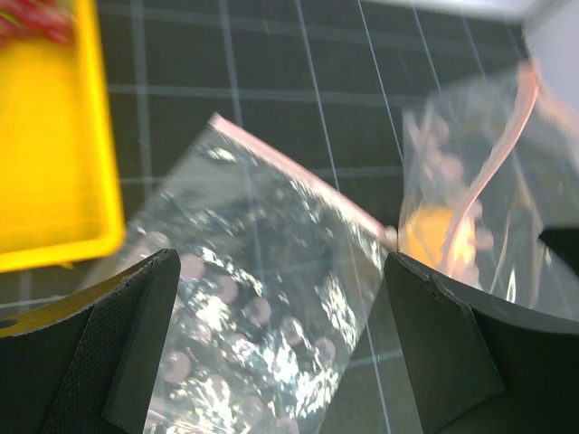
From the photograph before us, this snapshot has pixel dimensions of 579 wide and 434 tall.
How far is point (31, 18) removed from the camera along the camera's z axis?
1.053ft

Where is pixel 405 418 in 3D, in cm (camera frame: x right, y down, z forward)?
(12.0, 20.8, 36.6)

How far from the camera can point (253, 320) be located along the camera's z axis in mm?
348

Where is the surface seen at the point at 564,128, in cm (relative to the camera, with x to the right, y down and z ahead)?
(47.1, -15.5, 60.3)

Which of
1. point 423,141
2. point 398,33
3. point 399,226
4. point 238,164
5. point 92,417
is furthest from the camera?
point 398,33

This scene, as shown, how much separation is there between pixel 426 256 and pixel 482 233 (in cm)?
13.8

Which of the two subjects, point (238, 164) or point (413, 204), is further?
point (413, 204)

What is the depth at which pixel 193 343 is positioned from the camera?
325 mm

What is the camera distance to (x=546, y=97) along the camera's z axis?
24.19 inches

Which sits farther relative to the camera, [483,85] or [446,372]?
[483,85]

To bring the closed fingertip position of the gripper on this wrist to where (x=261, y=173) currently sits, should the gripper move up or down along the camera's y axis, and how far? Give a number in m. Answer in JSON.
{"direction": "up", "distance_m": 0.070}

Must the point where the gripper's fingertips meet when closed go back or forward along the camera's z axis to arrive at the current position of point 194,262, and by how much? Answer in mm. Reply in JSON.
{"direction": "forward", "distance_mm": 198}

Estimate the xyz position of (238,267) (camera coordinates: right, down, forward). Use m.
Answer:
(-0.053, 0.049, 0.360)

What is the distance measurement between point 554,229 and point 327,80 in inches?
13.16

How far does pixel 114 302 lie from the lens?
95 millimetres

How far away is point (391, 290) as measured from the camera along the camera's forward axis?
0.466 feet

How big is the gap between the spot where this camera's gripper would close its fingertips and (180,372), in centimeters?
22.5

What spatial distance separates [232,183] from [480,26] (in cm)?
54.9

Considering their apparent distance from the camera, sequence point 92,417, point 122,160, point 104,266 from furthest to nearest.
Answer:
1. point 122,160
2. point 104,266
3. point 92,417

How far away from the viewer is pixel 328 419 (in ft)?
1.122

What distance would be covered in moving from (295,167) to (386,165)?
5.02 inches

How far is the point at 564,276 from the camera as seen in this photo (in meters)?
0.498

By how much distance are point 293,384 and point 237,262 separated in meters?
0.130

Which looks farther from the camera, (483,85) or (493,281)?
(483,85)

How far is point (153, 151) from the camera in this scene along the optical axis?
0.369 meters

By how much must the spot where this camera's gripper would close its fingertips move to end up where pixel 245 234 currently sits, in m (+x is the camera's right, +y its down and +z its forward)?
(-0.043, -0.002, 0.223)

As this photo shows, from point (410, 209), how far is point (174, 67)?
33.1 cm
